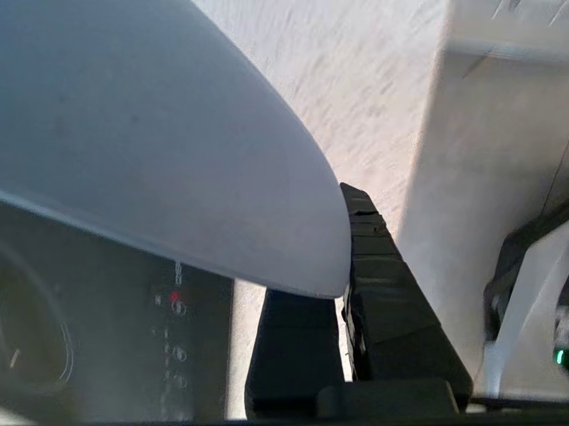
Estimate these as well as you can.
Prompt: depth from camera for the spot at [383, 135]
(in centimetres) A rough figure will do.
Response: 18 centimeters

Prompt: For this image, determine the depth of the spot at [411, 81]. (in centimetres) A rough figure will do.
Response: 17 centimeters

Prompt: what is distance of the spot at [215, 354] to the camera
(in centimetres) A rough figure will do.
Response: 27 centimeters

